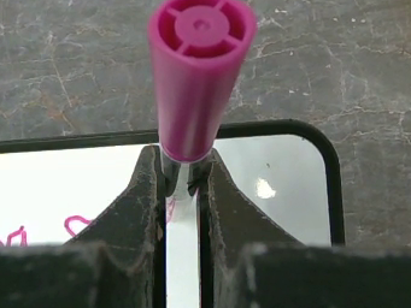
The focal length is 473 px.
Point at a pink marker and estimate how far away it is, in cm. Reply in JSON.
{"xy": [195, 71], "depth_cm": 6.2}
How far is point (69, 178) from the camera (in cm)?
21.8
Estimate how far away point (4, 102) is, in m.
0.416
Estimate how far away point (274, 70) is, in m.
0.367
